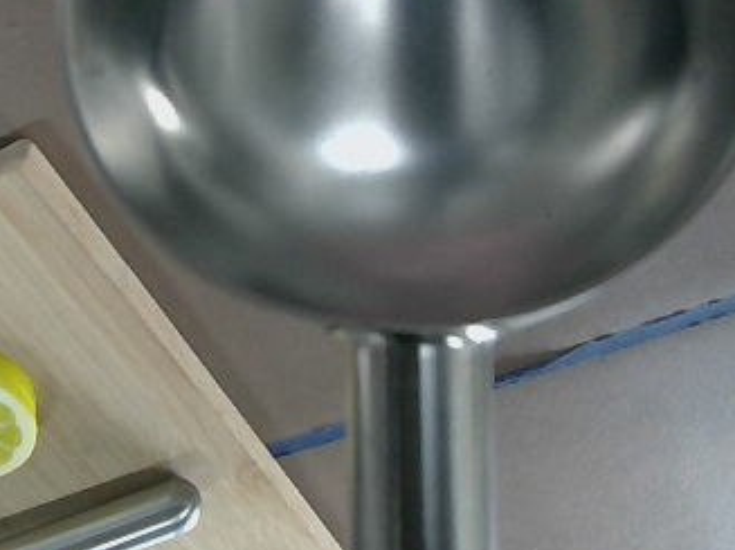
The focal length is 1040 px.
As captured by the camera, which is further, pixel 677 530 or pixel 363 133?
pixel 677 530

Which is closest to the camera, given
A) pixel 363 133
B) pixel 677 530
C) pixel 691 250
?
pixel 363 133

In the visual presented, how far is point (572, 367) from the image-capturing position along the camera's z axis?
1.552 feet

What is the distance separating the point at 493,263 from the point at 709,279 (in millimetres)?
365

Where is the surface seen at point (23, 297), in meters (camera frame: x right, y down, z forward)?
(-0.132, 0.009, 0.397)

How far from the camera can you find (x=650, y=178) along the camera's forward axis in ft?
0.380

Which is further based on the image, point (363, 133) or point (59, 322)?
point (59, 322)

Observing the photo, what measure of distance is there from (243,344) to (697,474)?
23.8cm

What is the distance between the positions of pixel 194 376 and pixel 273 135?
34.5cm

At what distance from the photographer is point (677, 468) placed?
1.706ft

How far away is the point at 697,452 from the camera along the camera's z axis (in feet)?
1.690

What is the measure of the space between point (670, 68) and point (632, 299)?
1.156 ft

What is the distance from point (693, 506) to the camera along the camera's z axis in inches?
21.20

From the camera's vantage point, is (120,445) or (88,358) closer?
(88,358)

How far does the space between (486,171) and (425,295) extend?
0.015m

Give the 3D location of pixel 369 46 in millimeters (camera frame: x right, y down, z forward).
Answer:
(0, -22, 100)

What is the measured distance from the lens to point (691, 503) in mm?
537

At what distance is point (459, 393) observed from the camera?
4.42 inches

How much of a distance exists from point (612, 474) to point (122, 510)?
233mm

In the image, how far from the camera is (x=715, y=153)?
0.403ft

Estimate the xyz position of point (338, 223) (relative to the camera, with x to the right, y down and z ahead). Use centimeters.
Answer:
(-0.3, -0.5, 10.7)

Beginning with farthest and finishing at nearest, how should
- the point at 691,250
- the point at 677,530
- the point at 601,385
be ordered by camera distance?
the point at 677,530, the point at 601,385, the point at 691,250

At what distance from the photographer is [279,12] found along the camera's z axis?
0.331 feet
